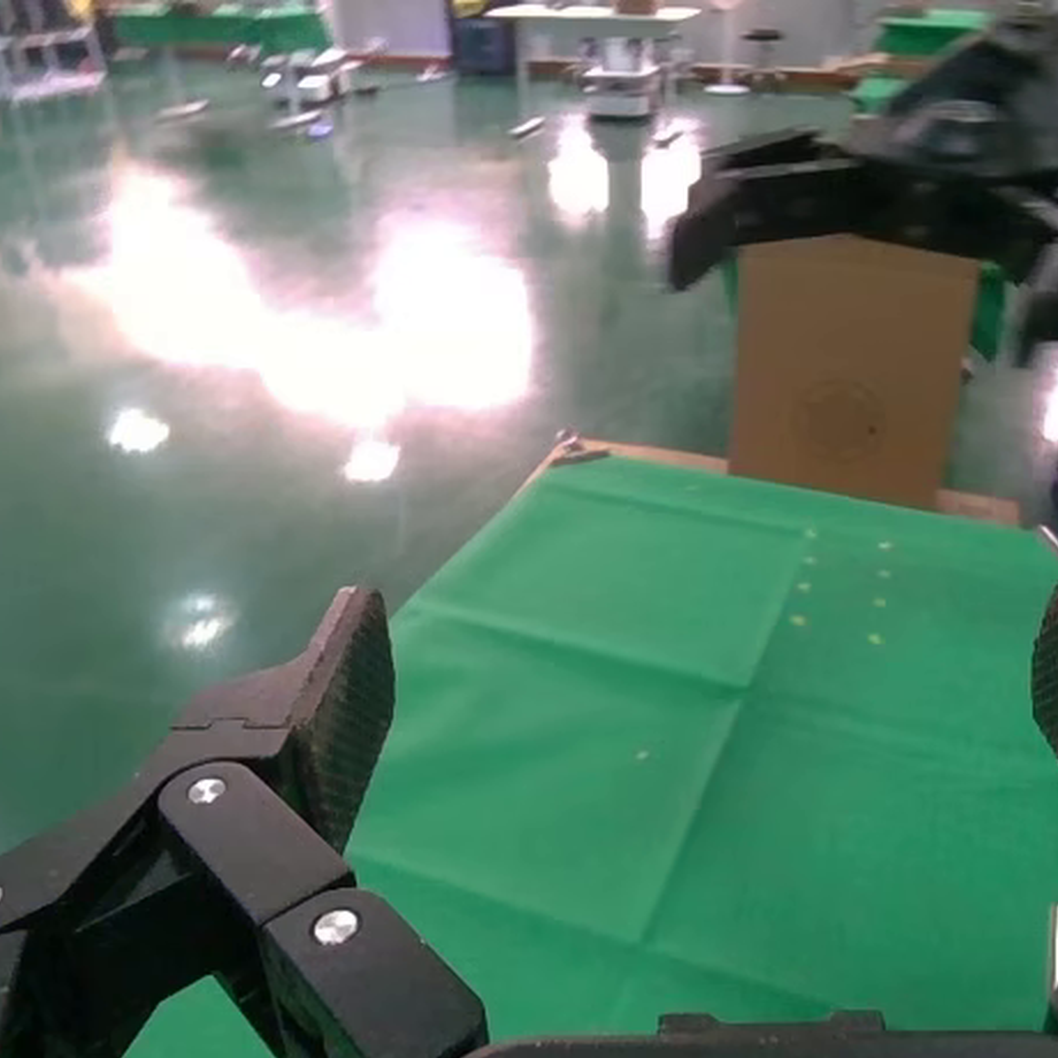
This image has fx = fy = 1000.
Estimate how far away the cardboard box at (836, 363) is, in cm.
182.0
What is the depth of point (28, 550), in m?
2.378
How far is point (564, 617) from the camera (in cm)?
93.1
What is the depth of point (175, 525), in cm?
252.0
